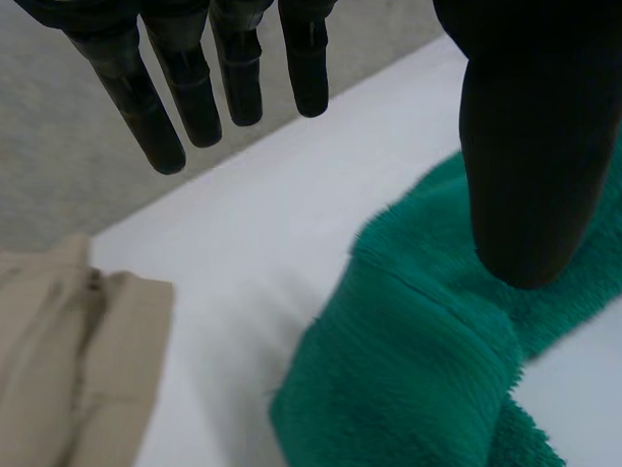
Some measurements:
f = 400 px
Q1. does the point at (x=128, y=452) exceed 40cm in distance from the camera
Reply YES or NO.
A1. NO.

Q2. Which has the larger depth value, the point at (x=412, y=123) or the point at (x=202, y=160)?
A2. The point at (x=202, y=160).

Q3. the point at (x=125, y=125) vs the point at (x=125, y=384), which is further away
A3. The point at (x=125, y=125).

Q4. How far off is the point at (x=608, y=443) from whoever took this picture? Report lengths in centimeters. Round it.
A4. 16cm.

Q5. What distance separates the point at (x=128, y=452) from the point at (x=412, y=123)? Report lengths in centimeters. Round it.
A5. 43cm.

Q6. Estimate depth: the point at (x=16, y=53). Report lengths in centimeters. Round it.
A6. 53cm.

